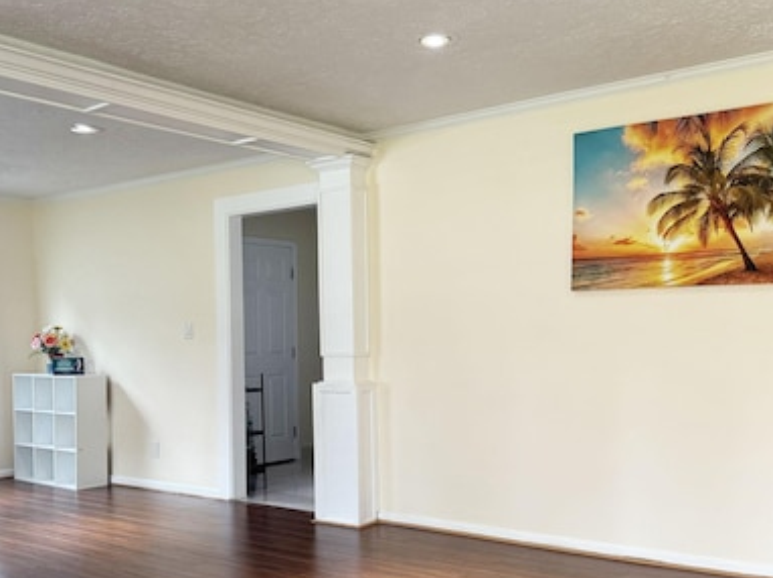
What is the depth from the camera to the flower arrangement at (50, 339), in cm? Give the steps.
Edge pixels: (30, 342), (76, 342)
Physical span across the line of sight ≈ 38.3 cm
Apparent span = 76 − 30 = 46 px
Focal length ≈ 890 px
Distance = focal length × physical span / apparent span = 890 × 38.3 / 46 = 741.0 cm
